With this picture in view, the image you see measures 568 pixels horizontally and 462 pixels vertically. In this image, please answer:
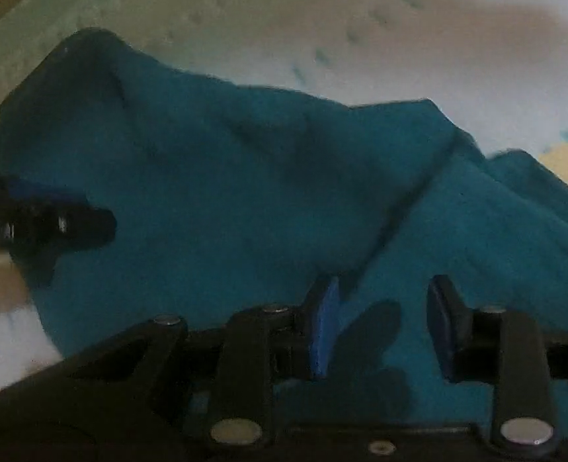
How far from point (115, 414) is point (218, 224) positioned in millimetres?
176

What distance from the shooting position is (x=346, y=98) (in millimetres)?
271

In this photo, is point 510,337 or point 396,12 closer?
point 510,337

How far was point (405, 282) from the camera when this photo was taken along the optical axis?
191 millimetres

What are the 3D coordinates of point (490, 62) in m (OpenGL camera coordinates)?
(0.112, 0.093, -0.245)

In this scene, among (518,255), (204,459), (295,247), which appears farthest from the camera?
(295,247)

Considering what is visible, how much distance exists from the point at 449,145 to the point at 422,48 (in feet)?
0.260

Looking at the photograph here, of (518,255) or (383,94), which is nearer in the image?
(518,255)

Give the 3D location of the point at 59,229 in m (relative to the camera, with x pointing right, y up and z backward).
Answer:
(-0.123, -0.002, -0.252)

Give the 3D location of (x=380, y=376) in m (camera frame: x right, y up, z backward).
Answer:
(0.034, -0.055, -0.179)

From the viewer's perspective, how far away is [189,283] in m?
0.229

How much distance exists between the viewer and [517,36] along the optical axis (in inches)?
9.72

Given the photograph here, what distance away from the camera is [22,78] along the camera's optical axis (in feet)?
1.459

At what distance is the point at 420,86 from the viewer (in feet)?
0.837

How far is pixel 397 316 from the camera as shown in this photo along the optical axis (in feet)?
0.612

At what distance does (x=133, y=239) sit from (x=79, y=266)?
41 millimetres

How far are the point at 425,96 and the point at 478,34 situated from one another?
0.186 feet

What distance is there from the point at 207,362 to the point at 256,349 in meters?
0.014

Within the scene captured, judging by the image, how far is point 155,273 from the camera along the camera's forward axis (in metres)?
0.238

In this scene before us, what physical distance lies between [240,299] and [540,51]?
0.676 feet

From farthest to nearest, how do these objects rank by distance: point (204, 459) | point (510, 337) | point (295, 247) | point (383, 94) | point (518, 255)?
point (383, 94) → point (295, 247) → point (518, 255) → point (510, 337) → point (204, 459)

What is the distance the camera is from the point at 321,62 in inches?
11.49

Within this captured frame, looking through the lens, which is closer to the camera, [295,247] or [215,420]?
[215,420]
